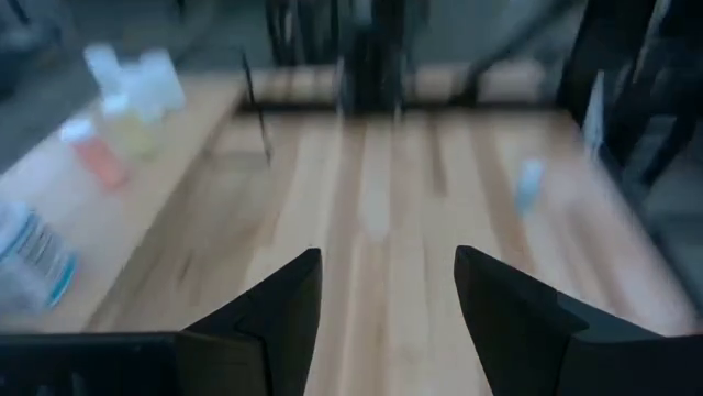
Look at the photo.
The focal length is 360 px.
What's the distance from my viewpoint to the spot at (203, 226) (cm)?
50.0 cm.
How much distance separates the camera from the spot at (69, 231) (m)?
0.302 m.
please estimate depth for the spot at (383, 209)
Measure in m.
0.501 m.
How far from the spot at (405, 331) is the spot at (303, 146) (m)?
0.366 m.
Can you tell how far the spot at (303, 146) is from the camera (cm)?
61.8 cm.
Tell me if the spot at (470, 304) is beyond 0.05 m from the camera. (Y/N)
Y.
